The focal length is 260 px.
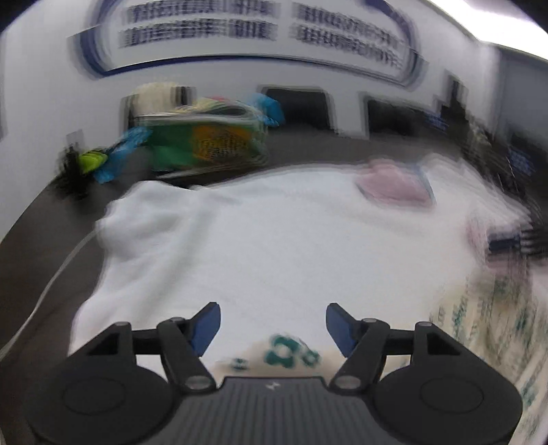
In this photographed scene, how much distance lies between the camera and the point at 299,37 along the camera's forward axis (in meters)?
1.90

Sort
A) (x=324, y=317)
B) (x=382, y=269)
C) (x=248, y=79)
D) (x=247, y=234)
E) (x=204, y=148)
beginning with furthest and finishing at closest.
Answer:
(x=248, y=79) → (x=204, y=148) → (x=247, y=234) → (x=382, y=269) → (x=324, y=317)

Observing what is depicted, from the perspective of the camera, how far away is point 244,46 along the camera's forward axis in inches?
72.92

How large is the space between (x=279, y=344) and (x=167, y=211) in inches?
9.45

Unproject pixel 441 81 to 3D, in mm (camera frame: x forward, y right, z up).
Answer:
(2472, 2421, 2405)

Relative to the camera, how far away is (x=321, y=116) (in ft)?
4.98

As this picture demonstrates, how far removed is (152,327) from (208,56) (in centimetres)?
250.5

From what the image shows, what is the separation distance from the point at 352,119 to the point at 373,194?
8.553 feet

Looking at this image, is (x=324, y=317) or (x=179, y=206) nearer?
(x=324, y=317)

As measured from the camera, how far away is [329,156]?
730 mm

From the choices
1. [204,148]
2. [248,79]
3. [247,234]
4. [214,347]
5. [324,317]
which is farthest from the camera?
[248,79]

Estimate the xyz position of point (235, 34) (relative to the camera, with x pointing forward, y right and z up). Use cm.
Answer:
(174.7, -36.5, 201.4)

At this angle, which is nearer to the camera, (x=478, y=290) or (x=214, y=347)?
(x=214, y=347)

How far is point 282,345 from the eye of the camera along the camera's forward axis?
0.761 feet

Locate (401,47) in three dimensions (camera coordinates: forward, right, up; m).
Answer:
(2.103, 1.579, 2.484)

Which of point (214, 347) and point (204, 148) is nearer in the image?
point (214, 347)

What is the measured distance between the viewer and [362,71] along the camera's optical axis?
2255 millimetres

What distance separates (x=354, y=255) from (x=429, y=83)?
372.3 cm

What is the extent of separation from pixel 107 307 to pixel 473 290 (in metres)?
0.48

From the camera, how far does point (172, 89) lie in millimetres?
1342

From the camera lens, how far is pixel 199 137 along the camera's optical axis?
52.6 centimetres

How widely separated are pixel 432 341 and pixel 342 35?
3051 mm

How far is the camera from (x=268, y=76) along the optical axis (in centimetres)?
210.2
